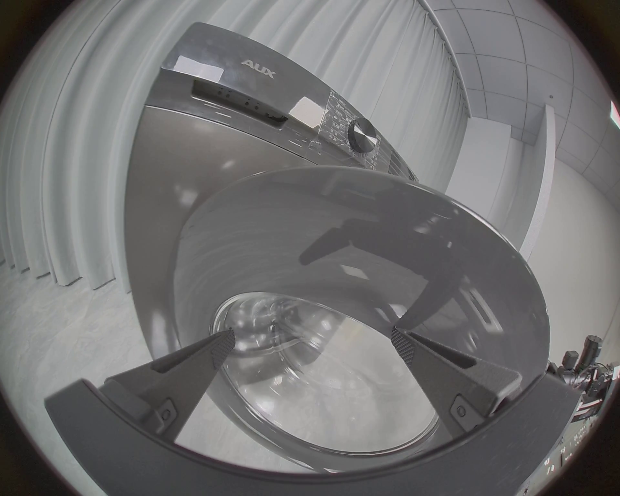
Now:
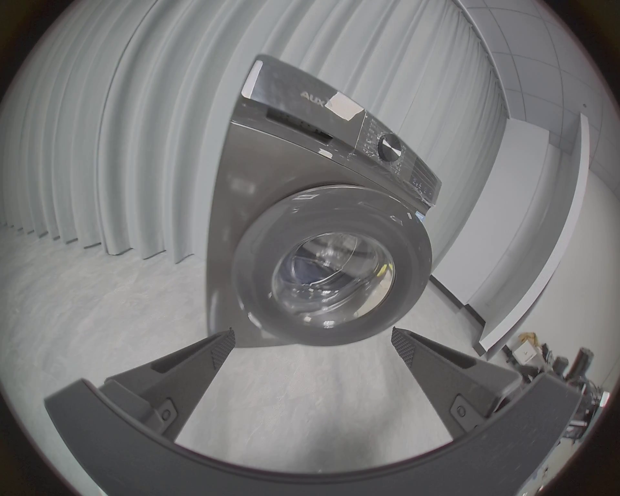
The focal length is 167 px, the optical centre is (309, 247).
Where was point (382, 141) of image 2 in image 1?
[353, 128]
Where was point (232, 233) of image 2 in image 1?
[160, 261]
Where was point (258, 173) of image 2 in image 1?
[184, 173]
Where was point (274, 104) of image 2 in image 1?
[206, 77]
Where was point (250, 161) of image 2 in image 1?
[172, 156]
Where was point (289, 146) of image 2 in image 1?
[227, 132]
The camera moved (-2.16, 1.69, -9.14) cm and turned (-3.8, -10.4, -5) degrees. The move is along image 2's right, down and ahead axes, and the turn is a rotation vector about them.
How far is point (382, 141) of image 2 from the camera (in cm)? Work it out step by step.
Match in image 1: (353, 128)
Lens distortion: too large to triangulate
Depth by eye ≈ 29.1 cm
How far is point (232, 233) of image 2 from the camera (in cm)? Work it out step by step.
Match in image 1: (160, 261)
Lens distortion: too large to triangulate
Depth by eye ≈ 31.9 cm
